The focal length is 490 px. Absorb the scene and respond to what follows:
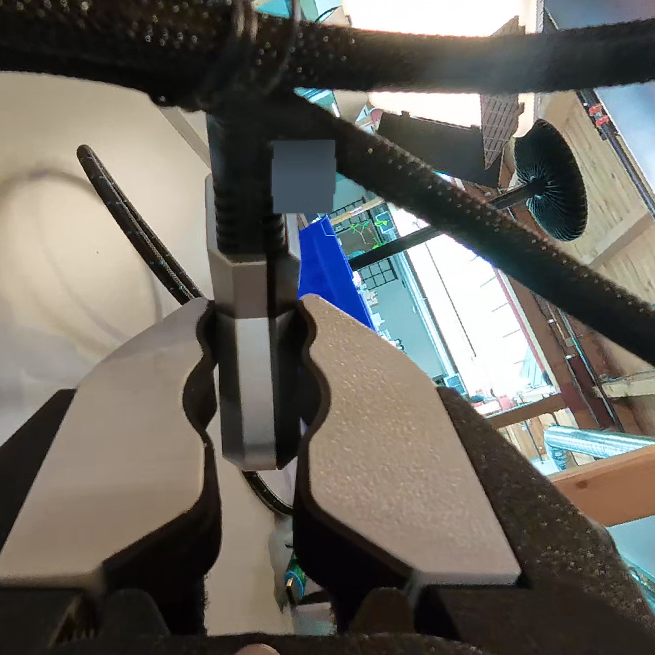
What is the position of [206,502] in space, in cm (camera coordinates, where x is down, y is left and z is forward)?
(2.6, 1.8, 7.0)

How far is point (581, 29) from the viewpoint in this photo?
0.07m

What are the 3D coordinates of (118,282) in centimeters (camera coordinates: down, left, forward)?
(-2.3, 11.1, 24.4)

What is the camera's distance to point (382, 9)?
687 millimetres

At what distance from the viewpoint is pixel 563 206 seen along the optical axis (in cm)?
167.2

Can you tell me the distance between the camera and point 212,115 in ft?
0.23

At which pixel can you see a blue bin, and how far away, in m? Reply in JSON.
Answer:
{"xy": [327, 268], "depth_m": 0.583}

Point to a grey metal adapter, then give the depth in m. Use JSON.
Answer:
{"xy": [244, 363], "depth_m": 0.107}

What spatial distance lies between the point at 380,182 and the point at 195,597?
190mm

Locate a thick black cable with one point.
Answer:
(231, 191)

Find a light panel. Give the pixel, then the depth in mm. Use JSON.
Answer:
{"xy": [436, 6], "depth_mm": 639}

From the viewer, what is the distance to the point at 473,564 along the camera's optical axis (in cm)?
6.7

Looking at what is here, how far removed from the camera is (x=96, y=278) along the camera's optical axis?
0.22 meters

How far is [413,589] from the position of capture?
0.06 meters

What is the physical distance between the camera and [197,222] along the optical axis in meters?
0.43
